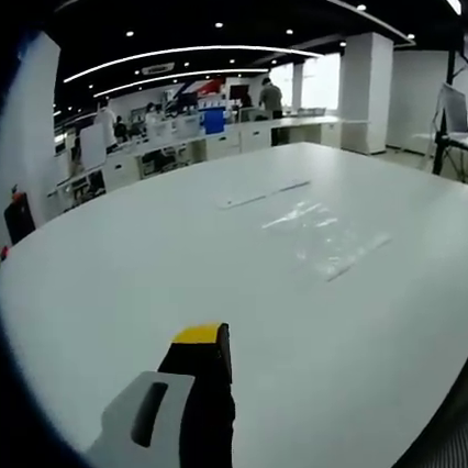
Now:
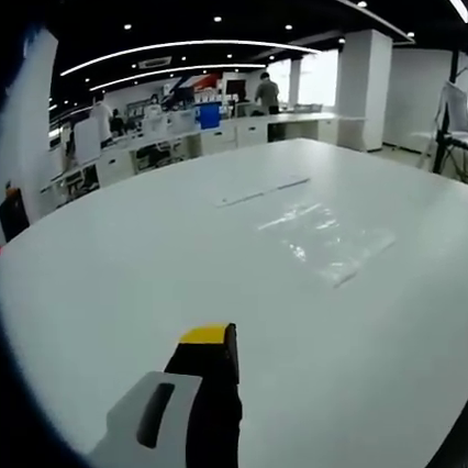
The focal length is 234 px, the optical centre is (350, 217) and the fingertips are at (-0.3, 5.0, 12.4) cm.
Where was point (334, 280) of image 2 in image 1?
[329, 276]
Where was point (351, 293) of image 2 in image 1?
[348, 292]
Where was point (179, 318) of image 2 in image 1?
[176, 318]
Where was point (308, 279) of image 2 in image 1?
[305, 278]
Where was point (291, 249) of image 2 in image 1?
[290, 250]
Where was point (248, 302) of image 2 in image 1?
[246, 302]
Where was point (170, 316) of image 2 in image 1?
[167, 317]
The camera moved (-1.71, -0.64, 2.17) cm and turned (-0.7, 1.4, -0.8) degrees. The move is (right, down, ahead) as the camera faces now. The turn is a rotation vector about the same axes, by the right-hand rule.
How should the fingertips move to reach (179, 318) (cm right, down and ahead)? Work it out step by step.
Same point in image 1: (176, 318)
Lens distortion: too large to triangulate
Depth by eye ≈ 21.6 cm
Right of the camera ≈ -21.7 cm
Down from the camera ≈ 12.7 cm
Offset = (right, down, depth) - fingertips = (-21.7, 12.7, 21.6) - (-0.3, 5.0, 12.4) = (-21.4, 7.7, 9.2) cm
If I closed now, would that point be between the fingertips? no
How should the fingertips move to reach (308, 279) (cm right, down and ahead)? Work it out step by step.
Same point in image 1: (305, 278)
Lens distortion: too large to triangulate
Depth by eye ≈ 31.7 cm
Right of the camera ≈ -6.0 cm
Down from the camera ≈ 8.7 cm
Offset = (right, down, depth) - fingertips = (-6.0, 8.7, 31.7) - (-0.3, 5.0, 12.4) = (-5.7, 3.7, 19.3) cm
If I closed now, would that point be between the fingertips? no
